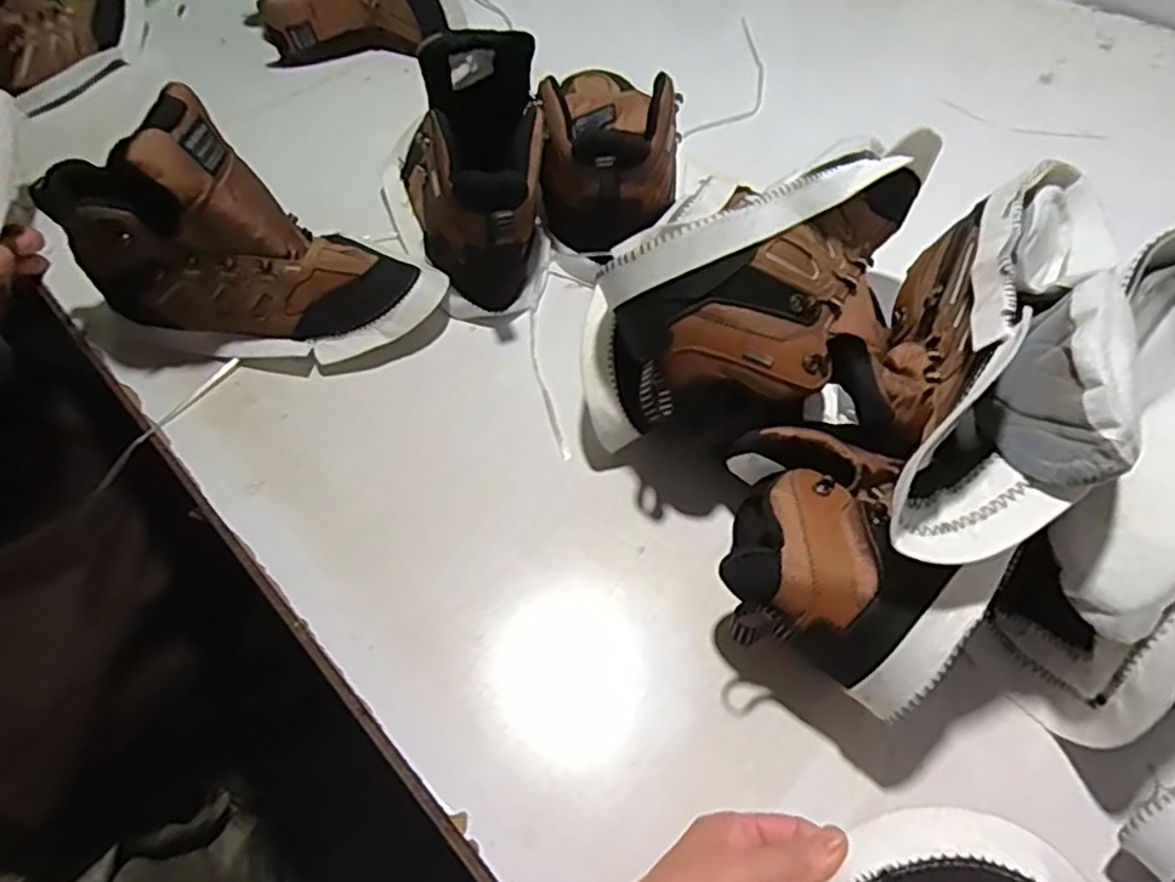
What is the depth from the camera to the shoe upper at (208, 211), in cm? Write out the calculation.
Edges: (29, 190), (446, 284)
Physical size across the line of sight ≈ 33.4 cm
Size in pixels = sqrt((446 - 29)^2 + (284 - 190)^2) = 427 px
Focal length ≈ 710 px
Depth = focal length * physical size / size in pixels = 710 * 33.4 / 427 = 55.5 cm
